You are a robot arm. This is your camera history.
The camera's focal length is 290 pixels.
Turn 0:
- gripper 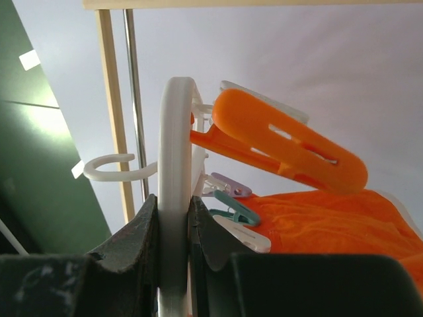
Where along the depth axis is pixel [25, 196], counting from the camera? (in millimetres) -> 1384 millimeters
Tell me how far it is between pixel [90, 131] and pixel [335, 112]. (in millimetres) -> 536 millimeters
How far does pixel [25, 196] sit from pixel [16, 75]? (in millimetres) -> 770 millimeters
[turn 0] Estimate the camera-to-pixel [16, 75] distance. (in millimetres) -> 865 millimeters
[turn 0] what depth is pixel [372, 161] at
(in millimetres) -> 503 millimeters
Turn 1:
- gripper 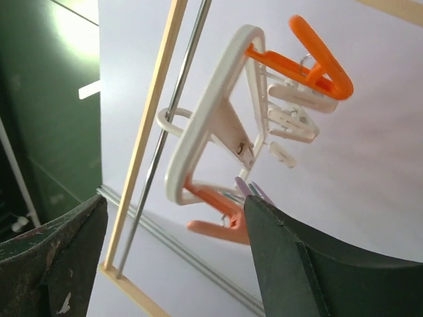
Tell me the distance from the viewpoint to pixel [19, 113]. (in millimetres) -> 1520 millimeters
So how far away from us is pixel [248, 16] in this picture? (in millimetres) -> 473 millimeters
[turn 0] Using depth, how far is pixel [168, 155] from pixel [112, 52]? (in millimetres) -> 236 millimeters
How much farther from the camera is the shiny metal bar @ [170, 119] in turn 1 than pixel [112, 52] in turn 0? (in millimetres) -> 57 millimeters
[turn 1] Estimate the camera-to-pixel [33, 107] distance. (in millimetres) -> 1400 millimeters
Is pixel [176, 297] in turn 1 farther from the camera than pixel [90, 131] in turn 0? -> yes
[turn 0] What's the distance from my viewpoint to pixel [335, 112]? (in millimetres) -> 468 millimeters
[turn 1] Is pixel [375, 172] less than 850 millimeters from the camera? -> yes
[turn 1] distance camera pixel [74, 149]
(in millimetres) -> 1409 millimeters
